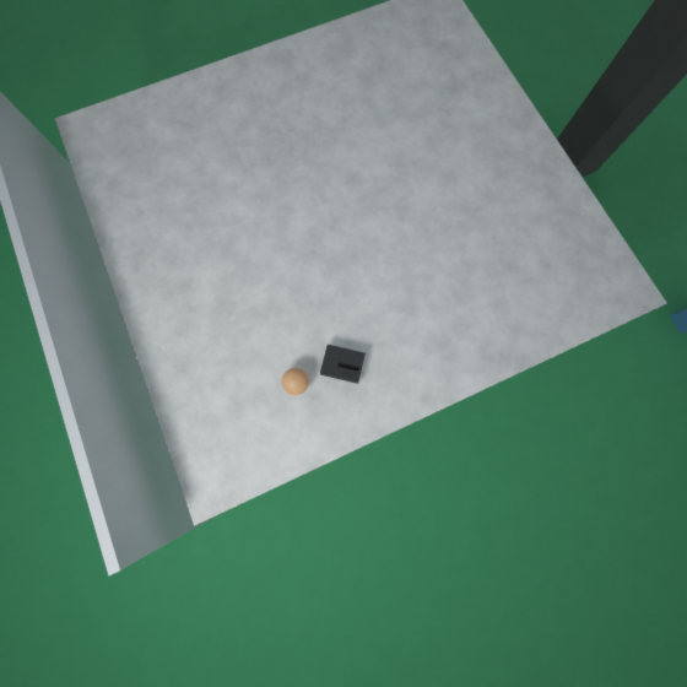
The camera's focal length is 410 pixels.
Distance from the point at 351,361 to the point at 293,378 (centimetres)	14.1
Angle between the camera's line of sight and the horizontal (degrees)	76
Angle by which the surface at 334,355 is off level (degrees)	0
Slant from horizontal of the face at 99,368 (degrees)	90
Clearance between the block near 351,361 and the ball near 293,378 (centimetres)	2.8
